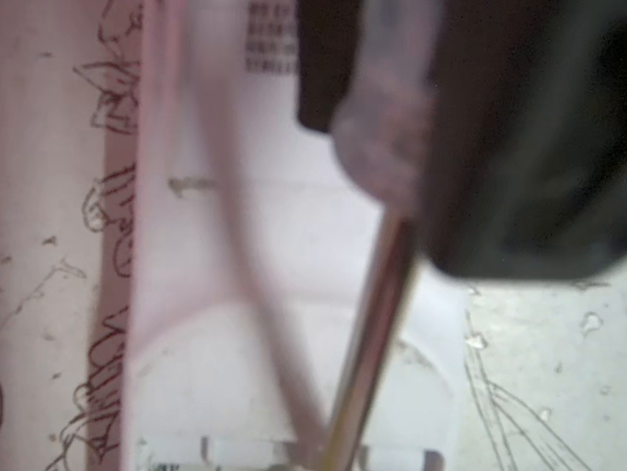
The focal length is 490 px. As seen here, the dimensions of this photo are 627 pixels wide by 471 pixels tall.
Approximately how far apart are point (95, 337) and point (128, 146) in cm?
3.4

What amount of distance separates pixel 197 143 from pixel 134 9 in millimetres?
32

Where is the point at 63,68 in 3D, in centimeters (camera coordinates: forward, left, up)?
(8.7, 4.5, 2.8)

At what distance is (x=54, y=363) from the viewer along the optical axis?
3.54 inches

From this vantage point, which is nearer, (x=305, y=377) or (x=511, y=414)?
(x=305, y=377)

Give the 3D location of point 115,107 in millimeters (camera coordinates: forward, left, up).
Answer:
(89, 36, 22)

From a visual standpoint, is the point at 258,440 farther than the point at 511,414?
No

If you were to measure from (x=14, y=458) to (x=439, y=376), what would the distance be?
80mm

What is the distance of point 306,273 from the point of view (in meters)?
0.08

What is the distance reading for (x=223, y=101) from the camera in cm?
7.4

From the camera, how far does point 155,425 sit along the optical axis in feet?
0.25

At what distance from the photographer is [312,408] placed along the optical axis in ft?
0.26

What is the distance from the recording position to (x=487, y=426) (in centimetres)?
10.2

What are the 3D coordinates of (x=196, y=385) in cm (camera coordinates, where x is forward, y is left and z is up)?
(7.6, 1.9, -2.2)

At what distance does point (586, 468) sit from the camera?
0.345ft

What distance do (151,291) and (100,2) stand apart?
5.0 centimetres

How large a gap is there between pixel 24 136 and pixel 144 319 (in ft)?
0.13

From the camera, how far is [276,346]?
3.05 inches

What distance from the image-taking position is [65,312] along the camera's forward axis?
0.294 ft

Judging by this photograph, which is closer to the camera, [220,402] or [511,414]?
[220,402]
